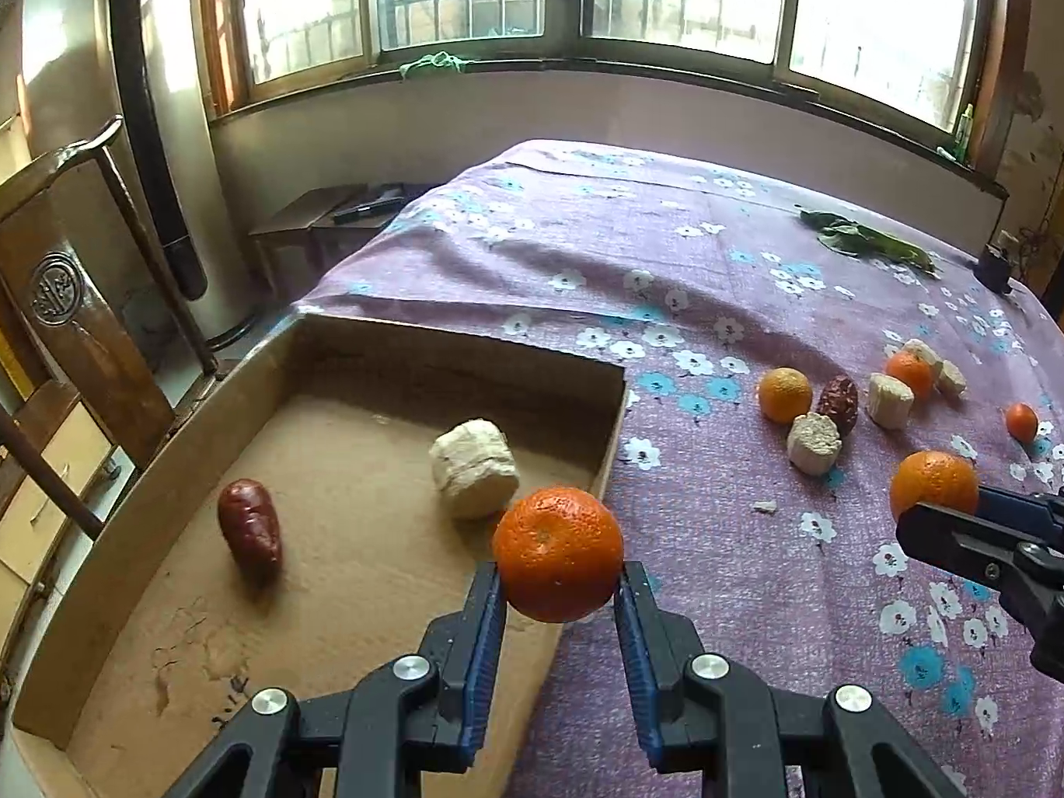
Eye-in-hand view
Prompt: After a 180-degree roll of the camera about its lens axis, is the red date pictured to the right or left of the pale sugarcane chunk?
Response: right

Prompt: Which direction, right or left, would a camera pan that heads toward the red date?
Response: left

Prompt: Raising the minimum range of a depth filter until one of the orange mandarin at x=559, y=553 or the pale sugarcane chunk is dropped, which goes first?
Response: the orange mandarin

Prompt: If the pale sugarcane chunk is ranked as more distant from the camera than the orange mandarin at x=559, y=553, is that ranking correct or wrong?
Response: correct

